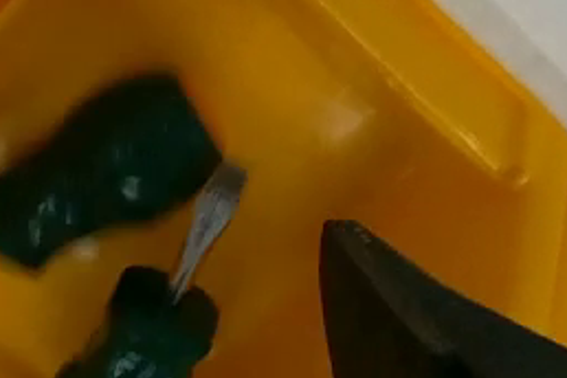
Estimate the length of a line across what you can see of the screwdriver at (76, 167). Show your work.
True size ~ 2.8 cm
Edges: (55, 130), (109, 225)
Size in pixels = sqrt((109 - 55)**2 + (225 - 130)**2) = 109 px
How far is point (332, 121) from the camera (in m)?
0.217
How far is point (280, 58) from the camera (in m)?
0.213
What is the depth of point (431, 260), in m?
0.187
